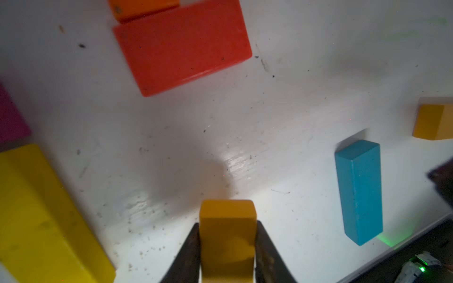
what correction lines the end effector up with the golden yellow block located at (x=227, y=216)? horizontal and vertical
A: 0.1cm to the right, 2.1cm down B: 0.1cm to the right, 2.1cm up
B
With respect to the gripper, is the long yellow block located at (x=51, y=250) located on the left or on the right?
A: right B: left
B
